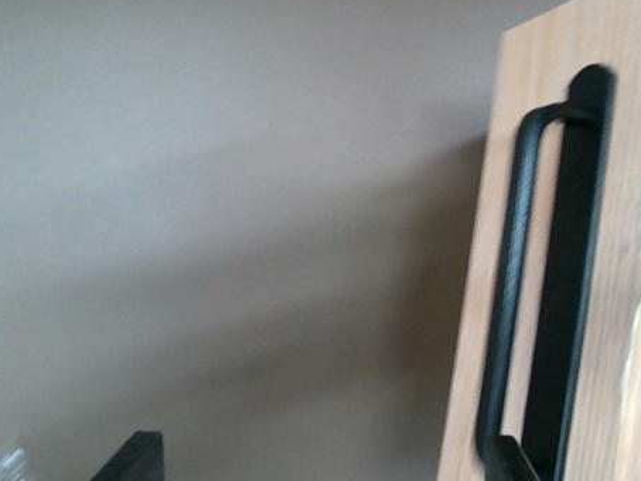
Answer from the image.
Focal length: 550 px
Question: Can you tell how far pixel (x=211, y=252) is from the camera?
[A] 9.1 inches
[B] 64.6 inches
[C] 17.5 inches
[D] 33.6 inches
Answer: [C]

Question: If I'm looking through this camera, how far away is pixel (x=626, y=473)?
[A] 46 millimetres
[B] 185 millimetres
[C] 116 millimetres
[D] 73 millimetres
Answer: [B]

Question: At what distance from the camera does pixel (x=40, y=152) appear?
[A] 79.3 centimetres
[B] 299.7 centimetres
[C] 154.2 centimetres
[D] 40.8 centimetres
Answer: [D]

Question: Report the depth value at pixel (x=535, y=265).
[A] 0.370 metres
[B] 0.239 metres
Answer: [B]

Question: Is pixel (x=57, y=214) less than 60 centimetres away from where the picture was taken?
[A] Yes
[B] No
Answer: [A]

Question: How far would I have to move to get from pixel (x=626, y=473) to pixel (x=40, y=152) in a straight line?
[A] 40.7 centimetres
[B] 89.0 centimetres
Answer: [A]

